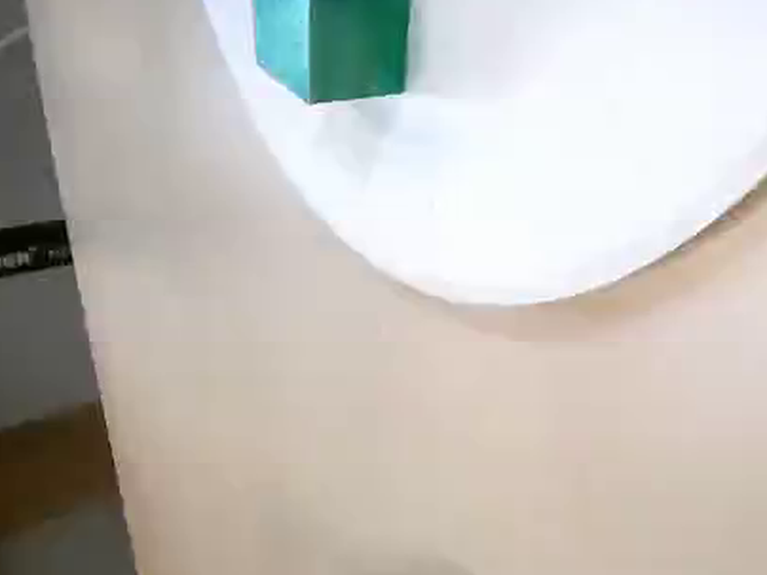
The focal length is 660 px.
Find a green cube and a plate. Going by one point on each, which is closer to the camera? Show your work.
Green cube: at (331, 27), depth ≈ 12.2 cm
Plate: at (682, 54), depth ≈ 9.9 cm
Compare the depths: 9.9 < 12.2
Closer to the camera: plate
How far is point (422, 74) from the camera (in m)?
0.14
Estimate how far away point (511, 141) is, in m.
0.12
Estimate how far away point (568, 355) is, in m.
0.14
